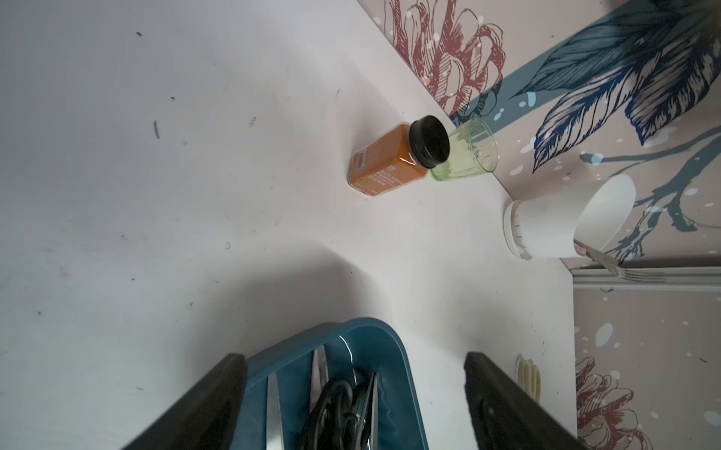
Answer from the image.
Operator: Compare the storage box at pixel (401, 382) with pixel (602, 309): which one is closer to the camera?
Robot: the storage box at pixel (401, 382)
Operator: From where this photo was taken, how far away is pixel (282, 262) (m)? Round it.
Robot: 0.24 m
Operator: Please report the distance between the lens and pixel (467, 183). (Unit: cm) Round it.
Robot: 46 cm
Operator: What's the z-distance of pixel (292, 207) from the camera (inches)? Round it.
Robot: 10 in
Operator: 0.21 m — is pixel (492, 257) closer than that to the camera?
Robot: no
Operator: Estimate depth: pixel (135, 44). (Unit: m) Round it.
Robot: 0.19 m
